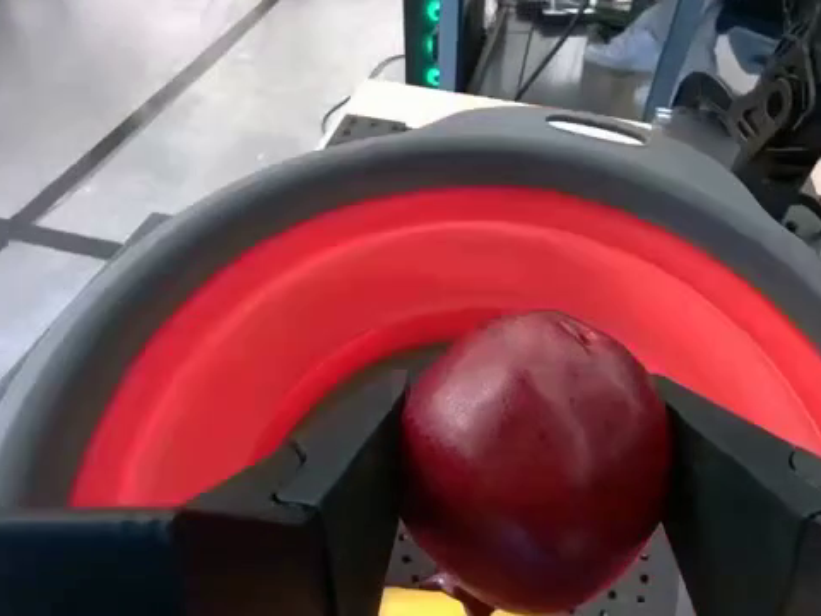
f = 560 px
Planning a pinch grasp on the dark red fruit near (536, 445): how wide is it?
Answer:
44 millimetres.
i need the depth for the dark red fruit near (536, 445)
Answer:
79 millimetres.
